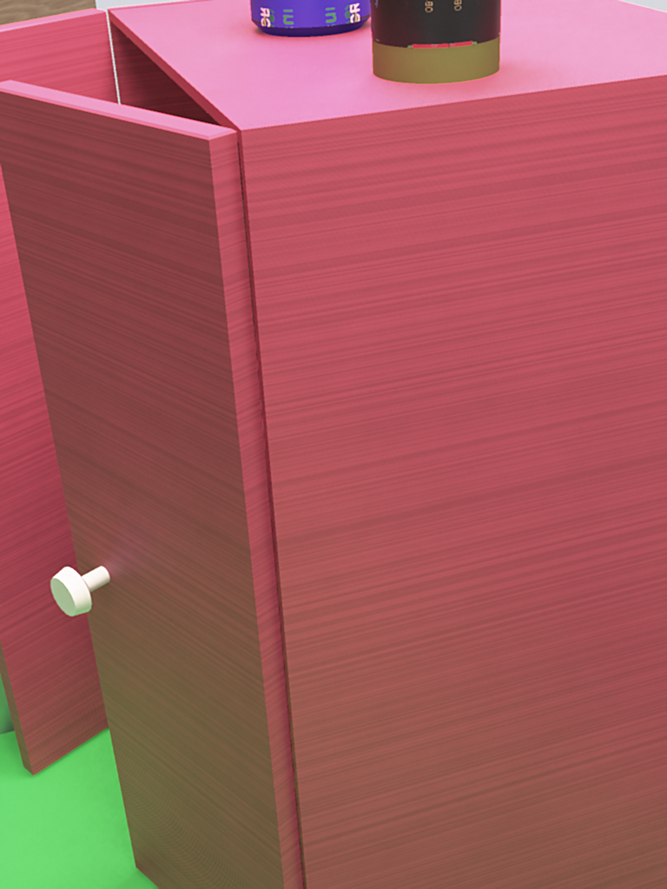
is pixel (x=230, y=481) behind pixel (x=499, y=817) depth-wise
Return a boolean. False
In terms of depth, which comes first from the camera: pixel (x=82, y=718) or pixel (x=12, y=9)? pixel (x=82, y=718)
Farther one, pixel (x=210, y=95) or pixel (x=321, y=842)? pixel (x=321, y=842)
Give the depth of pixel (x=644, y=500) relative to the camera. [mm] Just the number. 600
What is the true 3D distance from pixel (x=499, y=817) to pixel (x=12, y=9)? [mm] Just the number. 5632
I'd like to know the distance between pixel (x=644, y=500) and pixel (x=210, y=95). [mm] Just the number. 299
